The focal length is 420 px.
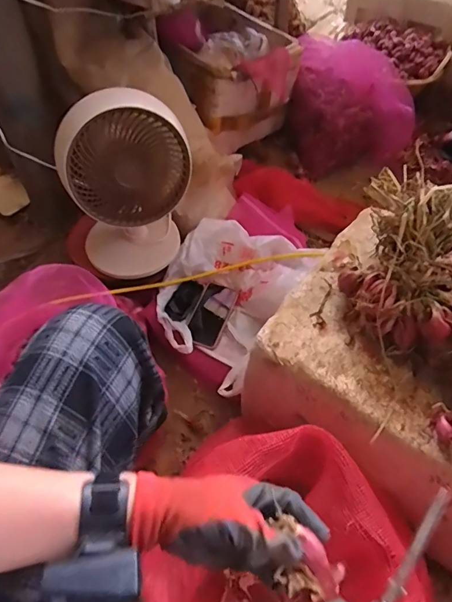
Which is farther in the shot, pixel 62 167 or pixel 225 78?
pixel 225 78

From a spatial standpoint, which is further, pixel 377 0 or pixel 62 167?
pixel 377 0

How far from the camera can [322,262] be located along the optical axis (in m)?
0.722

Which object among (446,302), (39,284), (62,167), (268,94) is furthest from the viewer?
(268,94)

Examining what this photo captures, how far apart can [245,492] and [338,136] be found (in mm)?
1299

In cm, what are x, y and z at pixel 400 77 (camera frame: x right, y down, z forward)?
(61.1, -78.5, 148.9)

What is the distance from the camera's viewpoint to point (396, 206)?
1.857ft

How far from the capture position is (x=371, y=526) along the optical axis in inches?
20.28

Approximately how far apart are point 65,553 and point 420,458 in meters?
0.431

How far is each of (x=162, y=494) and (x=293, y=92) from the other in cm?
136.1

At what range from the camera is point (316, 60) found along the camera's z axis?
56.96 inches

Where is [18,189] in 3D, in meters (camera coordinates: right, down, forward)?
(-0.645, -0.347, 1.323)

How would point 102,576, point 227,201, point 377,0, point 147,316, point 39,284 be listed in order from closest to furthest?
point 102,576 → point 39,284 → point 147,316 → point 227,201 → point 377,0

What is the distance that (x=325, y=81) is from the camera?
138.9 centimetres

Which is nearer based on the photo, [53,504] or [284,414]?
[53,504]

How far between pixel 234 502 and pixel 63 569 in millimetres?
140

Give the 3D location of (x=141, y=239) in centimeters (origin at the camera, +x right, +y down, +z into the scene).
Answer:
(-19.5, -14.2, 97.9)

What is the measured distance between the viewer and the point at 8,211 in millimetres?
1301

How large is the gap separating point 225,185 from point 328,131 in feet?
1.866

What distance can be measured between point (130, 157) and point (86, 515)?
610 millimetres

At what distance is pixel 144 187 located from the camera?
807 millimetres

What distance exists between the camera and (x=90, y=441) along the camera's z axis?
432mm

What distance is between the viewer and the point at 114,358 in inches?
18.36
